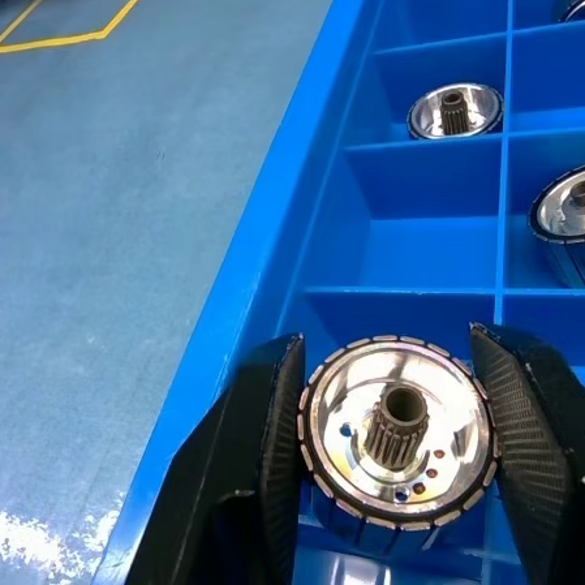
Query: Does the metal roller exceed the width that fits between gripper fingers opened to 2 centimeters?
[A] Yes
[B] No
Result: [A] Yes
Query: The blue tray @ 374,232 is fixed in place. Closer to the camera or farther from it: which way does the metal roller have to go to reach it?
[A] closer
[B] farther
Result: [B] farther
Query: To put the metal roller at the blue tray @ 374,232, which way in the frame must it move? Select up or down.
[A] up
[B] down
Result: [A] up
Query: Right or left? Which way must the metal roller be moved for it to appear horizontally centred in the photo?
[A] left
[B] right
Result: [A] left
